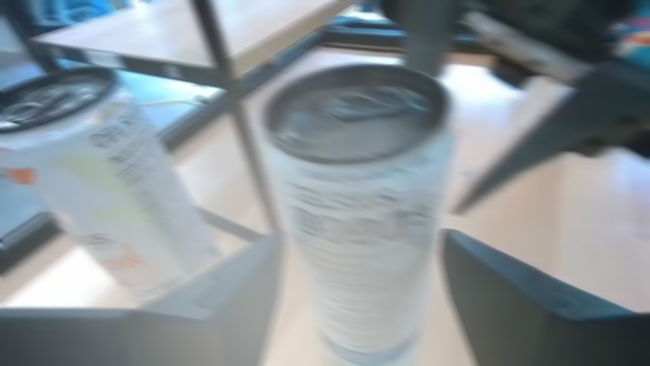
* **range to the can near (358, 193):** 3.2 inches
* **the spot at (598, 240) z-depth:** 8.9 inches
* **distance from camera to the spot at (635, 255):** 8.5 inches
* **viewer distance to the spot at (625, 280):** 8.0 inches
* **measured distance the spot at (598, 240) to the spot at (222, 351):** 10.5 inches
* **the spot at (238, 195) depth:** 12.1 inches
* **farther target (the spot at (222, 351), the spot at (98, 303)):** The spot at (98, 303)
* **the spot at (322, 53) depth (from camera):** 21.7 inches
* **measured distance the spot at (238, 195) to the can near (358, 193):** 9.6 inches
